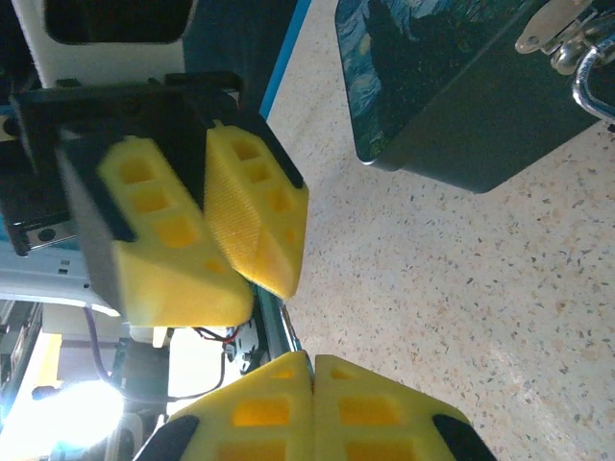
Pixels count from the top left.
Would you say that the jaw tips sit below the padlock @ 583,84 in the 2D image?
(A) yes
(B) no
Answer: (A) yes
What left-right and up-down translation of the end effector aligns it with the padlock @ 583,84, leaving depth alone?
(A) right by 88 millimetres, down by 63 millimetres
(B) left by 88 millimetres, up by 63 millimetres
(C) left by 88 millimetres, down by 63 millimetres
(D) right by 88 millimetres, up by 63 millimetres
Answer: (D) right by 88 millimetres, up by 63 millimetres
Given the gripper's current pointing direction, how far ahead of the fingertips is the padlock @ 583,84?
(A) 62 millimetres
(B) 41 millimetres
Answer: (A) 62 millimetres
